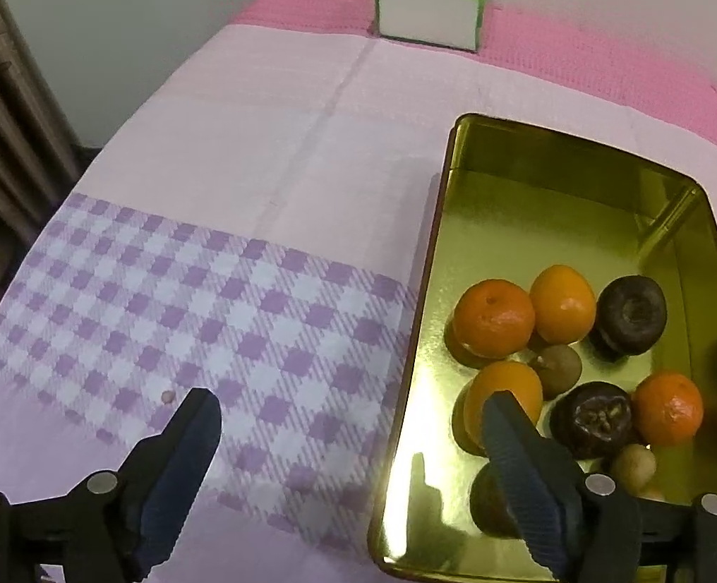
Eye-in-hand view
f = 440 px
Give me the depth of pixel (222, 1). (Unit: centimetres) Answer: Around 49.9 centimetres.
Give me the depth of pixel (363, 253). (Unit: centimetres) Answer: Around 24.0 centimetres.
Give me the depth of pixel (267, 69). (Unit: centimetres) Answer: Around 33.5 centimetres.
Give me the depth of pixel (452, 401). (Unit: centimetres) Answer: Around 20.2 centimetres.
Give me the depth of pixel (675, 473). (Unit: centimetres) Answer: Around 17.7 centimetres.
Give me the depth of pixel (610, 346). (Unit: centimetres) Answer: Around 20.4 centimetres.
